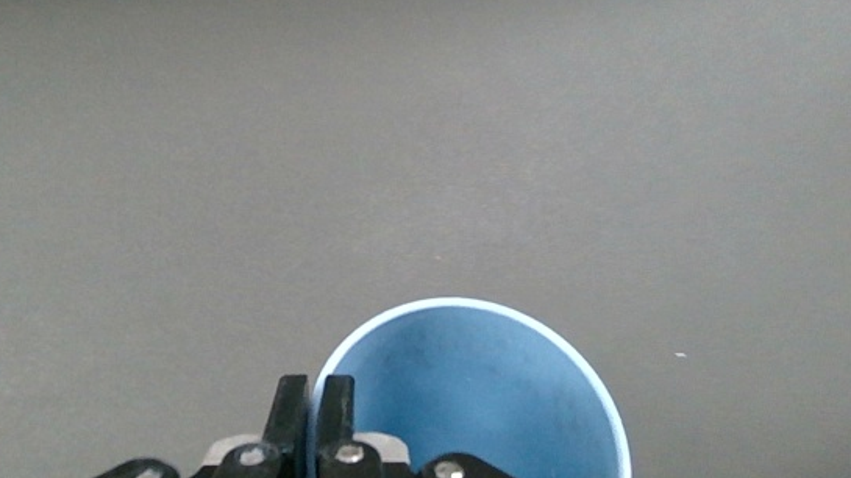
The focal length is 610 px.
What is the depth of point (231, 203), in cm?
30.9
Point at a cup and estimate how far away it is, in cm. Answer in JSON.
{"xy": [456, 374], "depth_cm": 18.0}
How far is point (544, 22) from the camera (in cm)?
40.0
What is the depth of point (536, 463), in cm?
17.2
